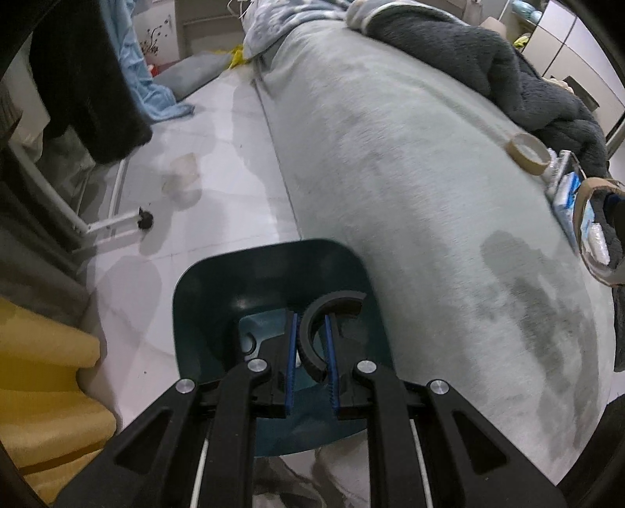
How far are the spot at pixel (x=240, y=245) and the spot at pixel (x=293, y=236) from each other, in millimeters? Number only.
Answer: 132
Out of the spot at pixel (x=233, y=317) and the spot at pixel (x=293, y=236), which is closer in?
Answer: spot at pixel (x=233, y=317)
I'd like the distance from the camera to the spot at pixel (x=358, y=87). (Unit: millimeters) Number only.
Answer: 230
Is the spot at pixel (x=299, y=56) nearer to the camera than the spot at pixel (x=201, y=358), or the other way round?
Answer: spot at pixel (x=201, y=358)
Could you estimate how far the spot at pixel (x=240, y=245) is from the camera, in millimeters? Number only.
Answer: 565
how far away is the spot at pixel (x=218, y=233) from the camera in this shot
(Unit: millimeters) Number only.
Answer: 569
